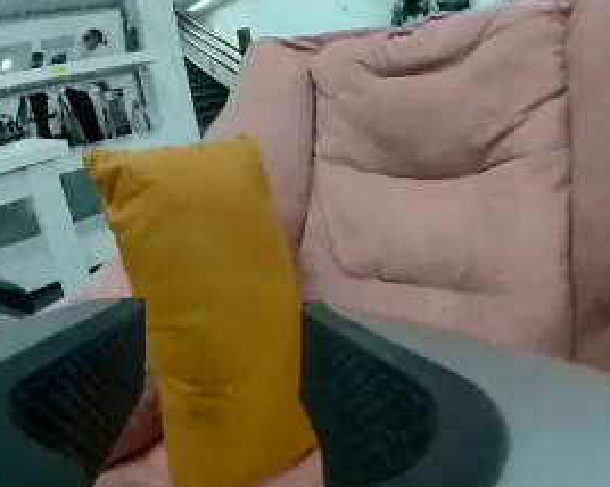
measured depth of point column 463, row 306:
16.3 inches.
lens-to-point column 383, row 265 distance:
18.6 inches.
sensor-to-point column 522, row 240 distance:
14.8 inches.
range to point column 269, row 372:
12.4 inches.
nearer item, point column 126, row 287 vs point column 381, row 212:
Point column 126, row 287.
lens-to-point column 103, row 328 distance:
3.1 inches.
